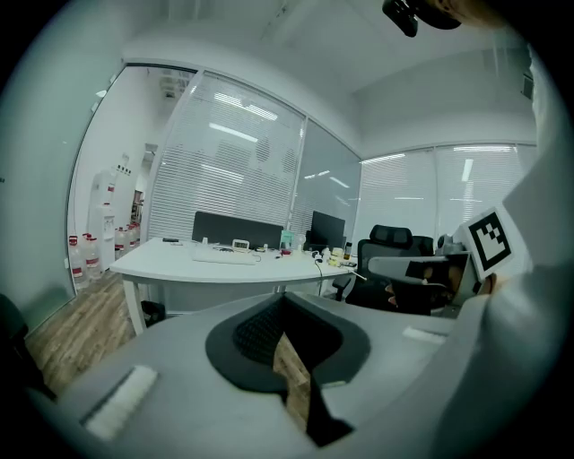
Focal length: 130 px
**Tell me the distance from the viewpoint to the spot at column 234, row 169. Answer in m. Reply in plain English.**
1.10 m or so.

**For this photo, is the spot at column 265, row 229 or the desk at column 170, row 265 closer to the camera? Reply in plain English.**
The desk at column 170, row 265 is nearer.

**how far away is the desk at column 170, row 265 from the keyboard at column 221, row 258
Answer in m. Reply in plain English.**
I get 0.27 m.

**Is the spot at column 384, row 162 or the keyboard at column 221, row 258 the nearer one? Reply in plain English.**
It looks like the keyboard at column 221, row 258 is nearer.

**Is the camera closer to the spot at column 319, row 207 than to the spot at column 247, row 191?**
Nope.

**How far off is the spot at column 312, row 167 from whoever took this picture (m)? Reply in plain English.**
Maybe 1.53 m.

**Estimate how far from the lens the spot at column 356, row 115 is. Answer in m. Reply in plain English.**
Roughly 2.02 m from the viewpoint.

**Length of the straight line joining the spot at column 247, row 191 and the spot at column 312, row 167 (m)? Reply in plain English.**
Roughly 0.86 m in a straight line.

